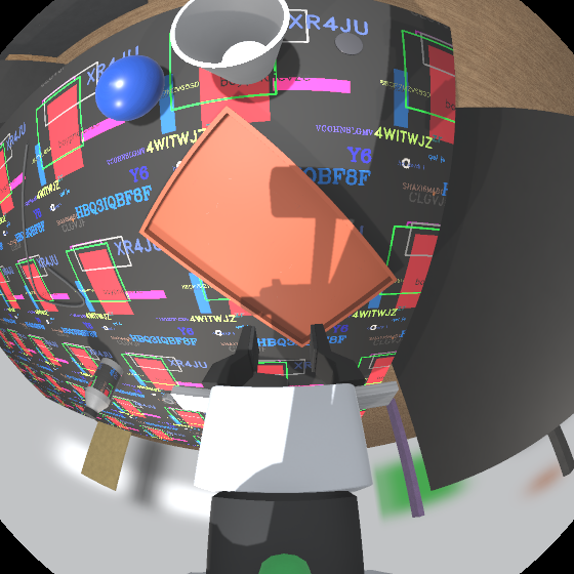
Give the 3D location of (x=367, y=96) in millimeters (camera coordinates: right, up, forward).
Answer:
(72, 171, 148)

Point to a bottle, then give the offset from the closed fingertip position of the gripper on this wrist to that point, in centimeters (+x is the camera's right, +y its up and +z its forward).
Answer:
[101, 387], offset (-35.2, -16.1, 16.8)

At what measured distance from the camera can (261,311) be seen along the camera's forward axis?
282 mm

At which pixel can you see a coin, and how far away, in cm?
(349,43), 11.5 cm

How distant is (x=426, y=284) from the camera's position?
0.71m

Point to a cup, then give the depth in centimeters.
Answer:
[231, 40], 10.6 centimeters

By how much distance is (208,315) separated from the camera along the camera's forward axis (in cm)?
28.9

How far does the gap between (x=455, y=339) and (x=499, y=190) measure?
1.425 feet

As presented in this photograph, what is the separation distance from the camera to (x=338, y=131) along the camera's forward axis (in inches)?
6.68

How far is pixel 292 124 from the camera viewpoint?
16.6 cm

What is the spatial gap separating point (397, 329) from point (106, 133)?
451 millimetres

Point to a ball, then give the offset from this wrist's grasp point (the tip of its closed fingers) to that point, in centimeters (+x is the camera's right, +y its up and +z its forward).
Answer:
(131,90), offset (-11.2, 17.6, -4.6)

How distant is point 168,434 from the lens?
61.4 cm

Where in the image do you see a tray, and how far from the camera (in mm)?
(263, 233), 224 mm

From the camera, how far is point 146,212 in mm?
206

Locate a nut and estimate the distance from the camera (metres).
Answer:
(168, 398), 0.413 metres

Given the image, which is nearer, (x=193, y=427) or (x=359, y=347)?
(x=359, y=347)

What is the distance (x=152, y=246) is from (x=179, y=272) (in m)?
0.04

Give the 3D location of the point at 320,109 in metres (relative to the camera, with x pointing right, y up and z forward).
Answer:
(0.029, 0.155, 0.158)

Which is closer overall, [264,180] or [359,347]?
[264,180]

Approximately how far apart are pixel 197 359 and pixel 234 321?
0.12 m

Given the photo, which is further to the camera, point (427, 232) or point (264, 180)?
point (427, 232)

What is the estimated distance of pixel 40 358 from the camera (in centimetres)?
40.9
